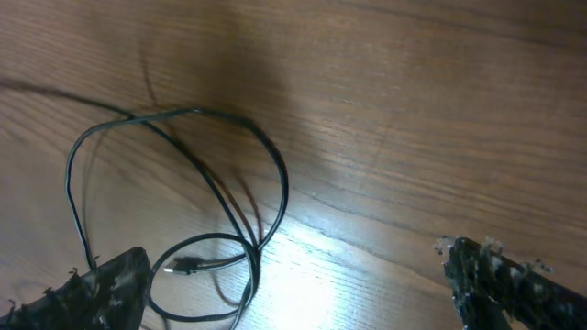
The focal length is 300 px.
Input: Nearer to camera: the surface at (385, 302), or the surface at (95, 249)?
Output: surface at (385, 302)
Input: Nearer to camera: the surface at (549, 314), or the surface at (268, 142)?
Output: surface at (549, 314)
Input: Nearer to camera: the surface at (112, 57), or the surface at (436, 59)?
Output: surface at (436, 59)
